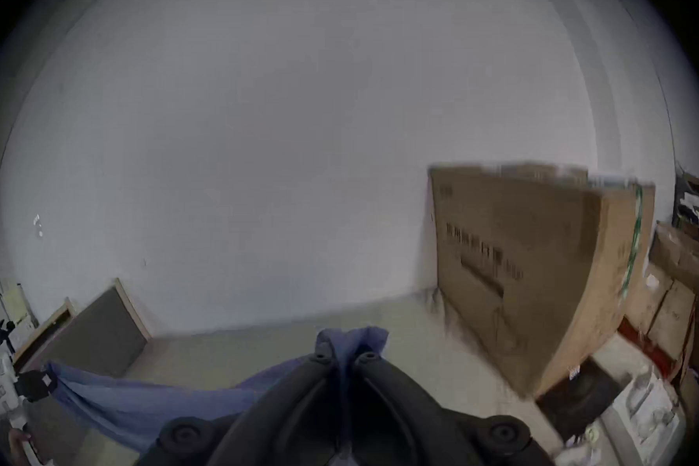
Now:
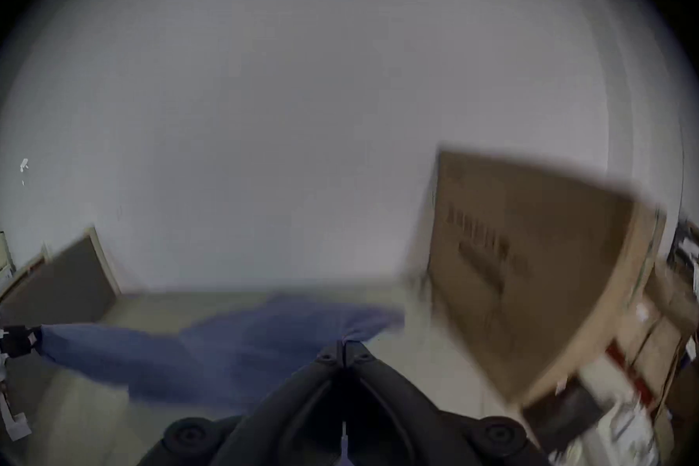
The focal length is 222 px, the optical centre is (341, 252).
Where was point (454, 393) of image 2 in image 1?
[470, 393]
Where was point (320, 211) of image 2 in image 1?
[331, 244]
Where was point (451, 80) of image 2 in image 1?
[431, 102]
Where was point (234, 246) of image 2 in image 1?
[256, 285]
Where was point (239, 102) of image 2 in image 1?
[242, 154]
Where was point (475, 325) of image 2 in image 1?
[484, 328]
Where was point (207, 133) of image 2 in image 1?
[217, 185]
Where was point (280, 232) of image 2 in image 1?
[297, 267]
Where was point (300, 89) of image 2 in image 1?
[296, 135]
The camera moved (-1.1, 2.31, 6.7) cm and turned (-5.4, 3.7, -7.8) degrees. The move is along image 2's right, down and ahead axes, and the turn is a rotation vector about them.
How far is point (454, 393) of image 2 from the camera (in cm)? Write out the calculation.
Match in image 1: (470, 393)
Lens distortion: too large to triangulate
Depth by eye ≈ 37.6 cm
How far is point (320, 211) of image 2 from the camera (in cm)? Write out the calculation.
Match in image 1: (331, 244)
Lens distortion: small
With the camera's turn undone = (331, 244) rotated by (5.4, -3.7, 7.8) degrees = (319, 221)
Parallax in y = 221 − 211 = 10 px
Pixels from centre = 221 − 252 = -31 px
Depth = (focal length × move down − pixels from centre × move ahead) / parallax = (222 × 2.31 − (-31) × 6.7) / 10 = (512.82 − (-207.7)) / 10 = 720.52 / 10 = 72.1 cm
